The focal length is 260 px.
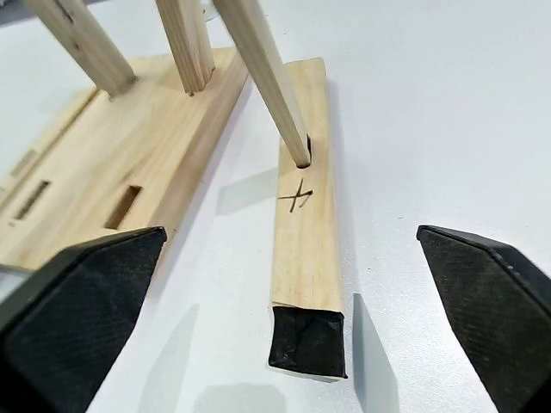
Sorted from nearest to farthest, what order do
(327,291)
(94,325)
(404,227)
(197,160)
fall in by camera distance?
(94,325)
(327,291)
(404,227)
(197,160)

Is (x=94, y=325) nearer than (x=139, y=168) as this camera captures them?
Yes

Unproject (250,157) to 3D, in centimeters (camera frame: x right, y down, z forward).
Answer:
(-2.8, -5.3, 22.2)

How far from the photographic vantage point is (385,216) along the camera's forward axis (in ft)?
0.55

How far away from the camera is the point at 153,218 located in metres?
0.17

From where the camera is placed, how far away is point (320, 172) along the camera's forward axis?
0.528 feet

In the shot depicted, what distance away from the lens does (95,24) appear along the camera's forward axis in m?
0.23

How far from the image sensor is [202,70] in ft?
0.73

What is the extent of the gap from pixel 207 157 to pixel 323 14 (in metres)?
0.24

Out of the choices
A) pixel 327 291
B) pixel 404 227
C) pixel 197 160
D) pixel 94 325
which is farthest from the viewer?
pixel 197 160

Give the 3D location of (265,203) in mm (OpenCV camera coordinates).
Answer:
(-14, -12, 192)

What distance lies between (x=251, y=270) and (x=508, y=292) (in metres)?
0.13

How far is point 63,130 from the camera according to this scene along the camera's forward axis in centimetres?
24.5

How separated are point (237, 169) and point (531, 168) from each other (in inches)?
8.06

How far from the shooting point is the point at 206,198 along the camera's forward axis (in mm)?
210

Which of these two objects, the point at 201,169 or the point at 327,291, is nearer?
the point at 327,291

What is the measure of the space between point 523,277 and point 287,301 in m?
0.09

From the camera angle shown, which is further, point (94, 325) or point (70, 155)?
point (70, 155)

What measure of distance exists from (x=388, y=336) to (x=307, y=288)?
0.05 metres

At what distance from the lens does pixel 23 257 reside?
6.81 inches

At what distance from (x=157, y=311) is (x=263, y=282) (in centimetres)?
6.9

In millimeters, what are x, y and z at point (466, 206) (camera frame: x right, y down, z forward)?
(112, -8, 162)

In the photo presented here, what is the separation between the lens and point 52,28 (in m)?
0.21
